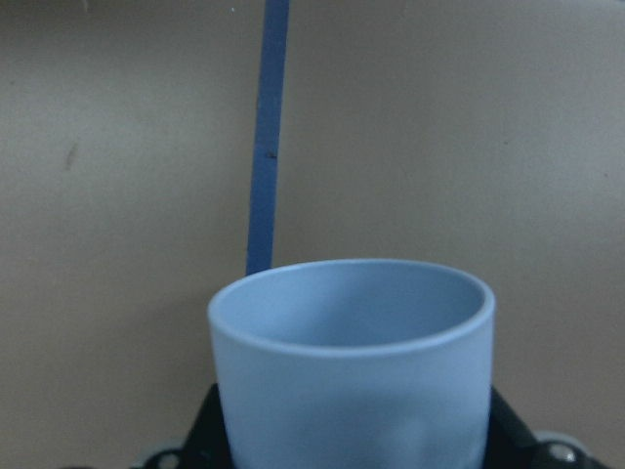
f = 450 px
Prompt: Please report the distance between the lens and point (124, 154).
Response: Looking through the camera, point (124, 154) is about 183 mm away.

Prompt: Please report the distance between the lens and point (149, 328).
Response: Looking through the camera, point (149, 328) is about 180 mm away.

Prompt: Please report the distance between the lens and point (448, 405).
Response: Looking through the camera, point (448, 405) is about 135 mm away.

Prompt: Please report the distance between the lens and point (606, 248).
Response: Looking through the camera, point (606, 248) is about 219 mm away.

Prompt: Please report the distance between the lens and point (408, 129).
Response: Looking through the camera, point (408, 129) is about 205 mm away.

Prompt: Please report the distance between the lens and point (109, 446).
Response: Looking through the camera, point (109, 446) is about 174 mm away.

